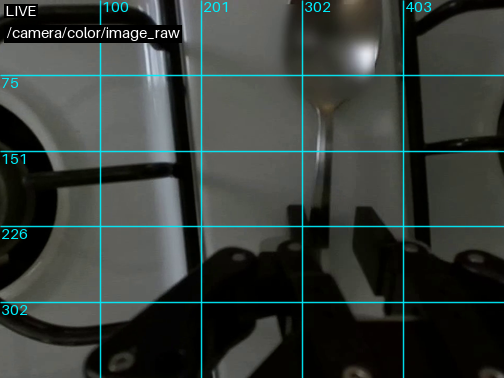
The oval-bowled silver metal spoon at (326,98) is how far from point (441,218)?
~0.10 m
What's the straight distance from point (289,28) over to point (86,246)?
The distance is about 0.14 m.
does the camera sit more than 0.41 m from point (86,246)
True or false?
False.
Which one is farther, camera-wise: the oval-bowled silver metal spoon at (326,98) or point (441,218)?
Probably point (441,218).
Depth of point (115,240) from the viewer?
Roughly 0.19 m.
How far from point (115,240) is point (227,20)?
About 0.11 m apart.
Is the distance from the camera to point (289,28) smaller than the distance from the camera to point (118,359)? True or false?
False.
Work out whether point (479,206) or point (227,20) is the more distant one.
It would be point (479,206).
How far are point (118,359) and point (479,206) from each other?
Estimated: 0.21 m.
